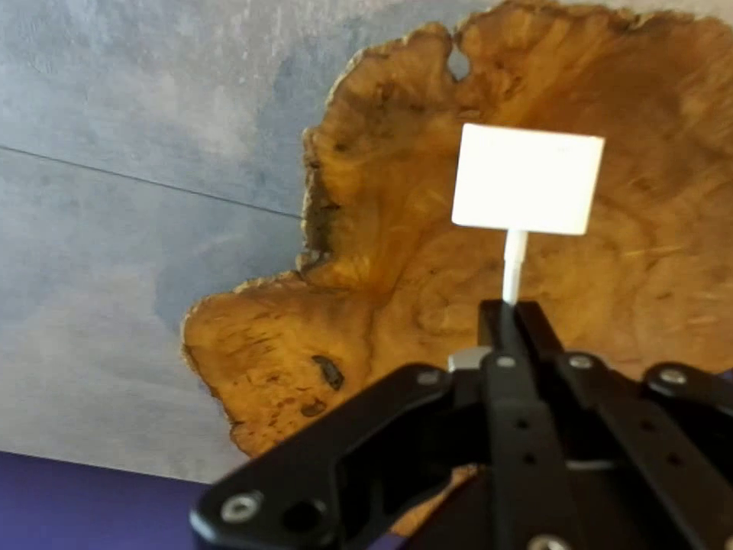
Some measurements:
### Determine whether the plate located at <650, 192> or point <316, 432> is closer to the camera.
point <316, 432>

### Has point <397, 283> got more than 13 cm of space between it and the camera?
yes

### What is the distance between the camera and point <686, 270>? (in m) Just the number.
0.267

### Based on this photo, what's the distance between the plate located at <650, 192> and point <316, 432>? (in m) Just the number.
0.214

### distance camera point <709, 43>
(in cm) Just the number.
18.4

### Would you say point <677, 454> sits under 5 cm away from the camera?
no

